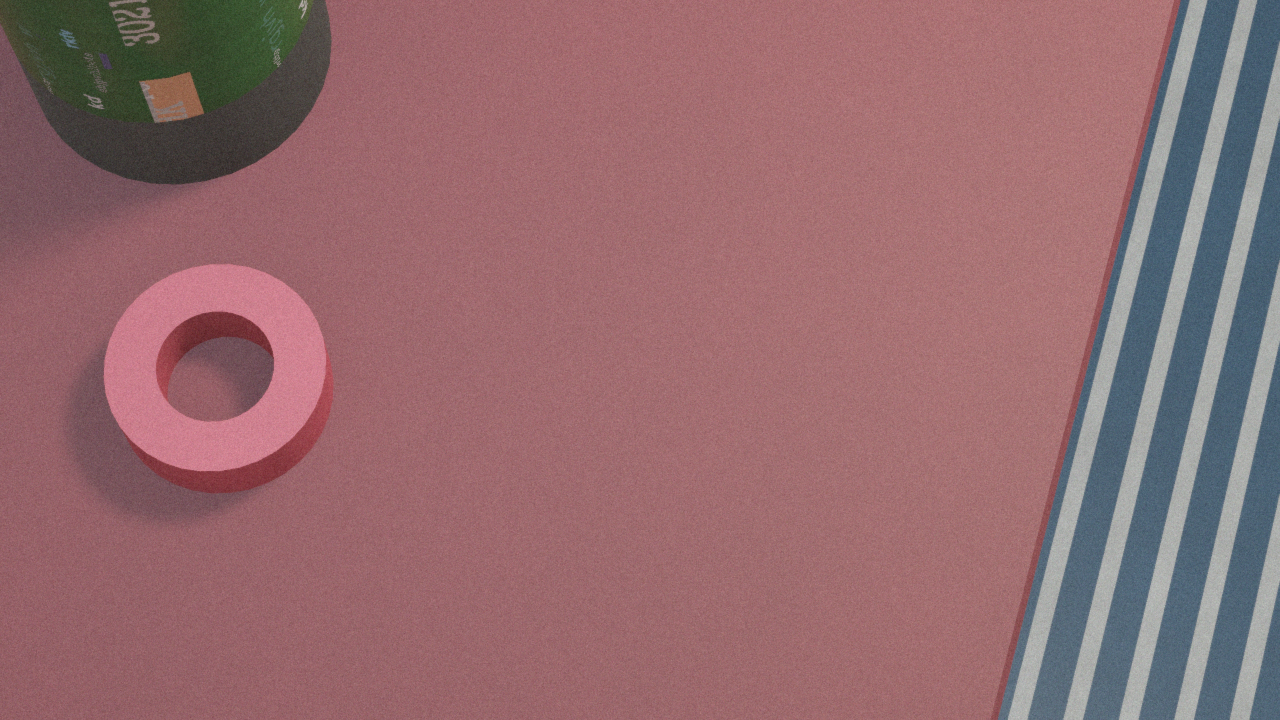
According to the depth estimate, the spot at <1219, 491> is 1.706 m from the camera.
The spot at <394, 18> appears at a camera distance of 0.759 m.
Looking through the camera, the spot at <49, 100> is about 0.715 m away.
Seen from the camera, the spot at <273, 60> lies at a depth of 0.703 m.
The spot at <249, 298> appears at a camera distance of 0.707 m.
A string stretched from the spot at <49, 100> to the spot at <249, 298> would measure 0.079 m.
